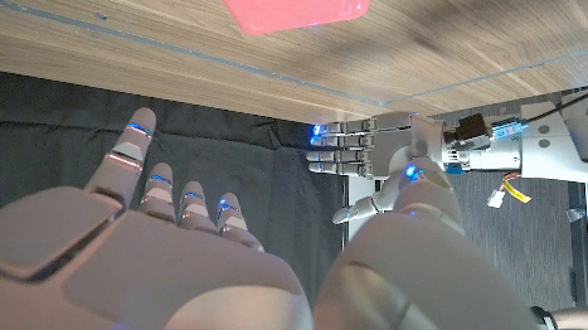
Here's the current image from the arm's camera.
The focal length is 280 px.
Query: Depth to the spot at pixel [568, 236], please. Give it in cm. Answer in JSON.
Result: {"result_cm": 158.8}
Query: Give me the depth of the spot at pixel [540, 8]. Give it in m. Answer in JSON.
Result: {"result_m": 0.354}
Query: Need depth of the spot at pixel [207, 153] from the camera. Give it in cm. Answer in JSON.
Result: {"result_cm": 78.7}
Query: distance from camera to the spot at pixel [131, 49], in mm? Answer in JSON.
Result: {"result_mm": 394}
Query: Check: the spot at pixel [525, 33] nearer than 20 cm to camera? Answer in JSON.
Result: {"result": false}
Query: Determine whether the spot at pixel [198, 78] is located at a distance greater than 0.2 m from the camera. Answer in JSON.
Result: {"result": true}
